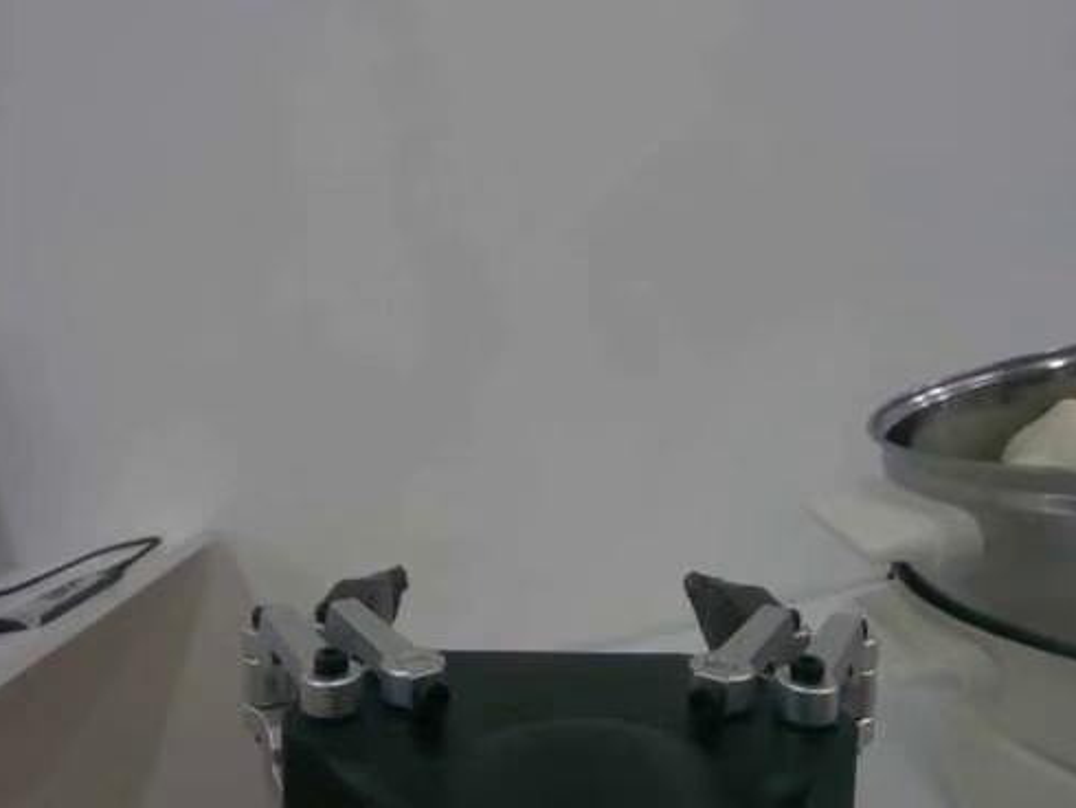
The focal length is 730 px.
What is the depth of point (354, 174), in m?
0.652
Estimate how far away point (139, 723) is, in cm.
72.4
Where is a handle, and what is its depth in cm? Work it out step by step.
Position in the image: (892, 523)
Edges: (818, 499), (977, 556)
Size in pixels = √((977 - 818)² + (556 - 499)²) = 169 px
Physical size ≈ 7.8 cm
Distance = focal length × physical size / size in pixels = 730 × 7.8 / 169 = 33.7 cm
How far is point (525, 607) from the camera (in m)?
0.691
